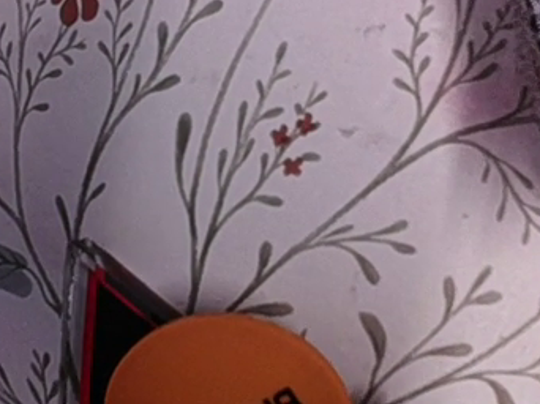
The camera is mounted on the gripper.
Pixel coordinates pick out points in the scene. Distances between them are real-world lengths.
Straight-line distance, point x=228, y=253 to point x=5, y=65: 7 centimeters.
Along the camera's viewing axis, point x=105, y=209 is 11 centimeters out.
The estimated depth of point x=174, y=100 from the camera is 11 centimeters.
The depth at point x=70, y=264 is 11 centimeters.
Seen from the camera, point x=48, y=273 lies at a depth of 11 centimeters.
